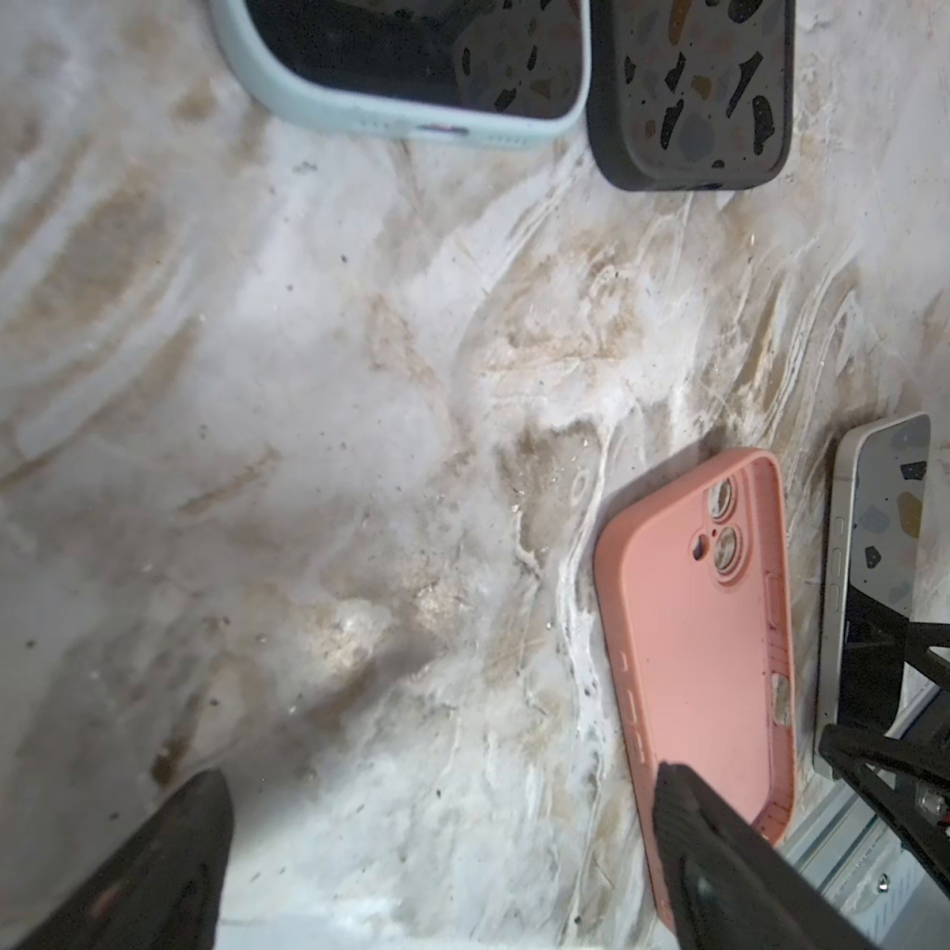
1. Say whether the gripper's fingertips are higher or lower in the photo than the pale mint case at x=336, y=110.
The gripper's fingertips are lower in the photo.
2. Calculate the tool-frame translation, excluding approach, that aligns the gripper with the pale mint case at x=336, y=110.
Move 1.6 cm to the left and 10.2 cm up.
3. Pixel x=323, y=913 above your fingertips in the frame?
No.
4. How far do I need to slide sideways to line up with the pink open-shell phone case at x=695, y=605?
That's 8.1 cm to the right.
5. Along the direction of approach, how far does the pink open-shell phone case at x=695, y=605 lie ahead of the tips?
7.4 cm more.
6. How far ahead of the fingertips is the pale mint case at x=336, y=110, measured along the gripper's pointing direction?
Close to 4.4 cm.
